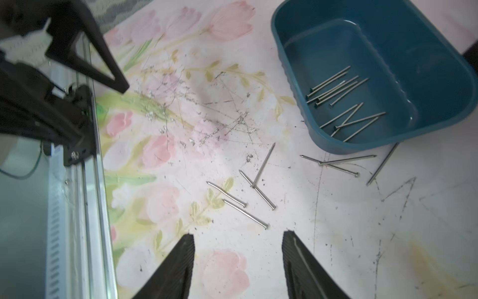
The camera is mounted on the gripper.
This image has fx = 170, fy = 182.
(1) Gripper-to-dozen nails seen at x=328, y=82 alignment offset, please. Roughly is fine.
Solution: 6 inches right and 2 inches up.
(2) Still short of the box seen at x=388, y=38 after the jaws advance 4 inches straight ahead?
Solution: yes
(3) How much further along its pointing direction must the tool tip go to reach the level of the dozen nails seen at x=328, y=82? Roughly is fine.
Solution: About 9 inches.
(4) Could you tell me the side and height adjustment to line the gripper up with the box seen at x=388, y=38? Roughly is fine.
Solution: I'd say 9 inches right and 4 inches up.
